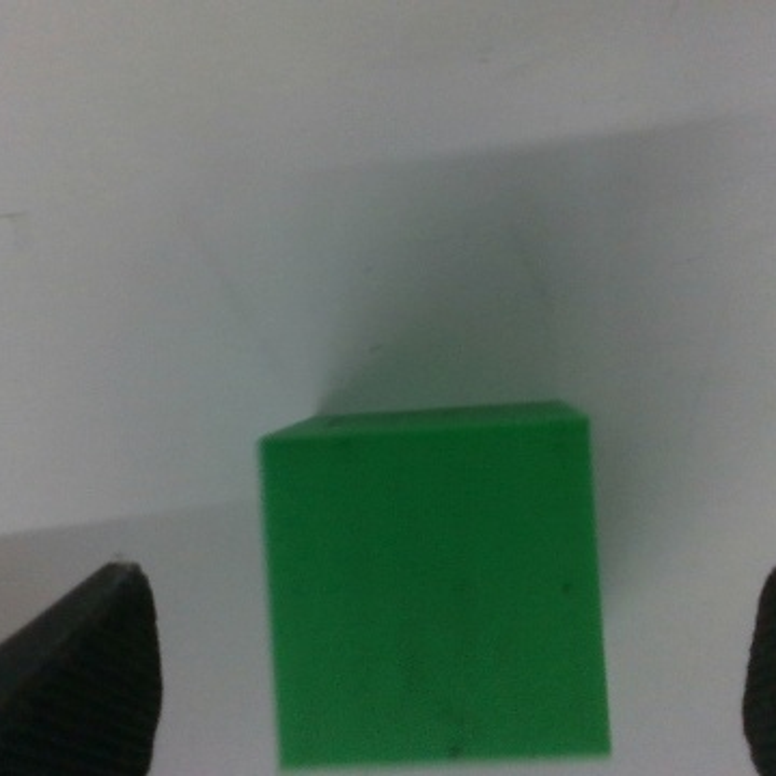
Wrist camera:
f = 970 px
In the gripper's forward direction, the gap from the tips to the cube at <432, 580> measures 1 inch.
